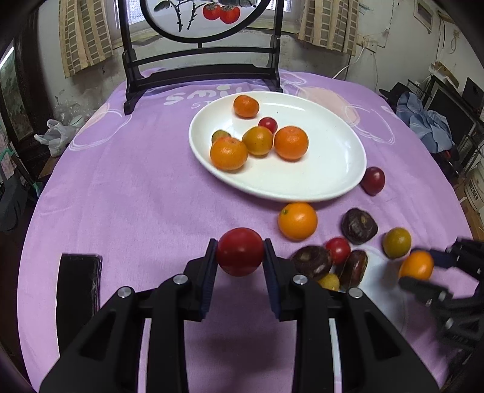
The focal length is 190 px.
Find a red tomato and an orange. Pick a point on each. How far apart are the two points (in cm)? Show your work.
Red tomato: at (239, 254), depth ≈ 10.1 cm
Orange: at (298, 219), depth ≈ 16.1 cm
Offset across the image ≈ 5.5 cm
Depth offset = 16.1 - 10.1 = 6.0 cm
Distance = √(offset across the image² + depth offset²) = √(5.5² + 6.0²) = 8.1 cm
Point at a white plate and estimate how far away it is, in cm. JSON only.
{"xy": [331, 167], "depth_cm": 23.8}
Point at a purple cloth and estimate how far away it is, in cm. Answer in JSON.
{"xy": [128, 195], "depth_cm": 20.2}
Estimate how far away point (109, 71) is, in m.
0.70
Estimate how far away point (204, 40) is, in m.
0.29
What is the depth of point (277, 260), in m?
0.09
